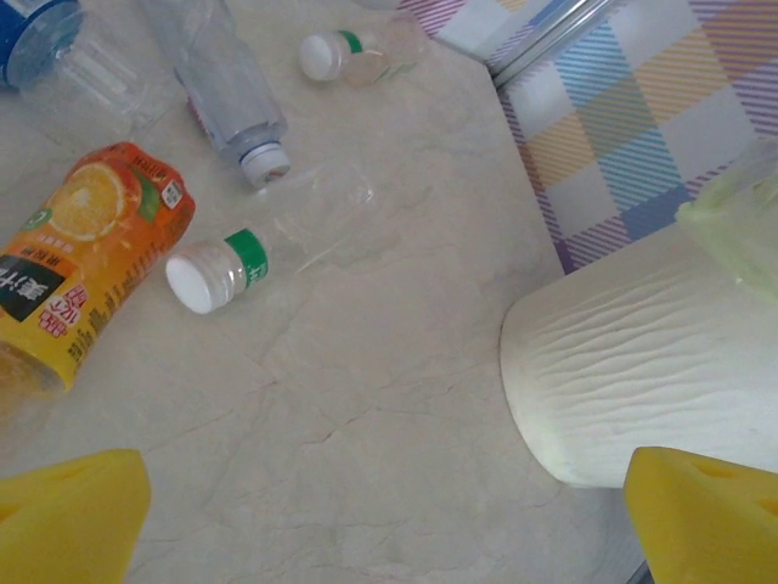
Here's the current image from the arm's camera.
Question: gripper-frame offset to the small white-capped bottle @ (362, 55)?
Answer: left 1.8 cm, then up 7.8 cm, then forward 43.6 cm

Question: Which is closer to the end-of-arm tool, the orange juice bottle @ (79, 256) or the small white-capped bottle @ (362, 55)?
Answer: the orange juice bottle

